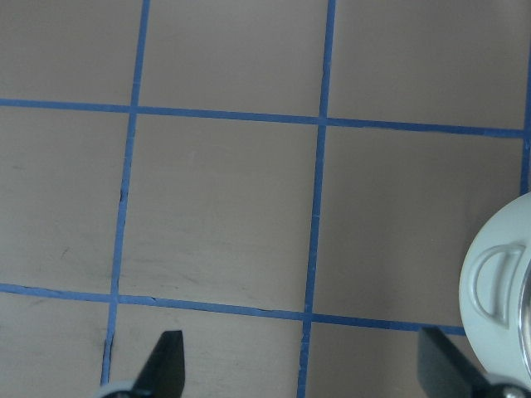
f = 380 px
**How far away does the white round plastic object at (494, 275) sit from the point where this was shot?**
345 mm

